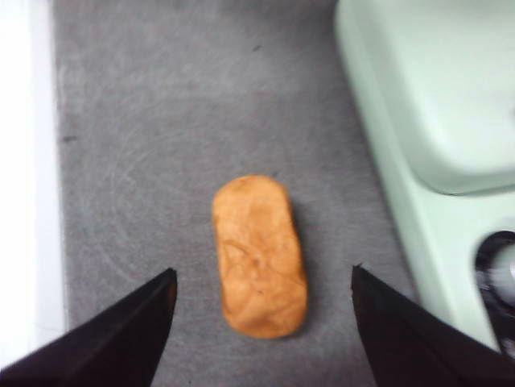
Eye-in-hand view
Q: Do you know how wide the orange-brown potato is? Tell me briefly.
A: Measured across, the orange-brown potato comes to 0.045 meters.
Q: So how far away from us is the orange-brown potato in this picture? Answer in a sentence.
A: As far as I can tell, the orange-brown potato is 0.191 meters from the camera.
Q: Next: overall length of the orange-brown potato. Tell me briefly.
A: The estimated length of the orange-brown potato is 0.090 meters.
